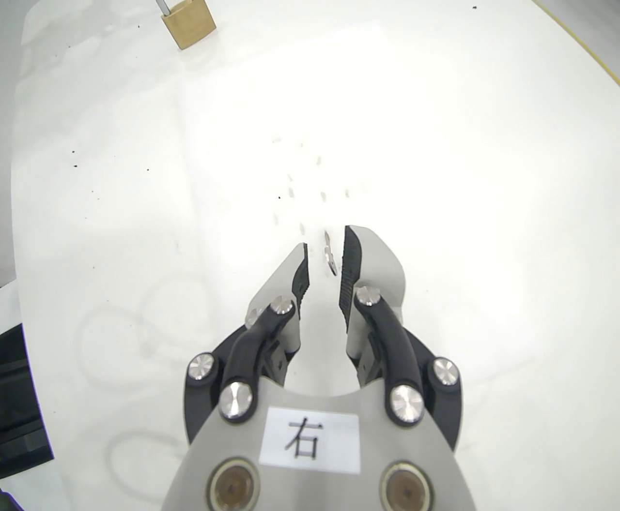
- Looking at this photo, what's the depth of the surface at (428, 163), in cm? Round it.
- 17 cm.
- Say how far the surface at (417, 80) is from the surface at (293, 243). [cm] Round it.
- 18 cm.
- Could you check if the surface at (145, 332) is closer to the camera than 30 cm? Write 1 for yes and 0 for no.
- 1
